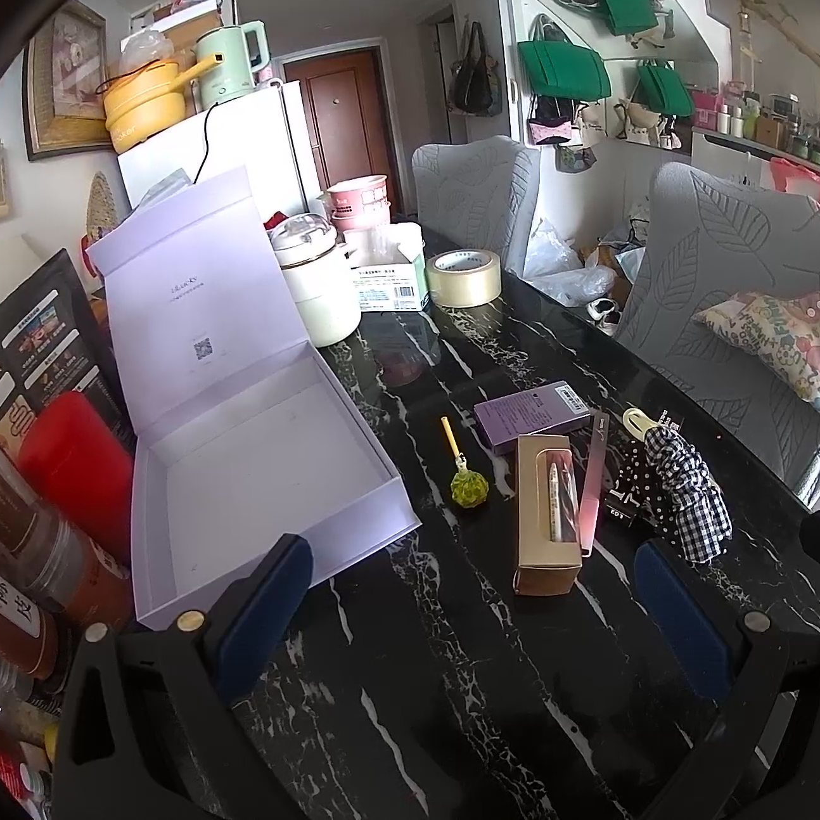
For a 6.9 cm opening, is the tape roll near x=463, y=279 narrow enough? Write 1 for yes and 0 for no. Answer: 0
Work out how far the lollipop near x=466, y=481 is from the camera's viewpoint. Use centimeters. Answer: Approximately 27.0 cm.
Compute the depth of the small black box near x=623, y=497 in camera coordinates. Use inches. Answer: Approximately 10.0 in.
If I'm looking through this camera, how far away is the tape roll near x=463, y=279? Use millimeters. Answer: Approximately 477 mm.
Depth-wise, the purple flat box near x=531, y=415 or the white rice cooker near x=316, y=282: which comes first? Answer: The purple flat box.
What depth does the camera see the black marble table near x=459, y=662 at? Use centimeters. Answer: Approximately 20.5 cm.
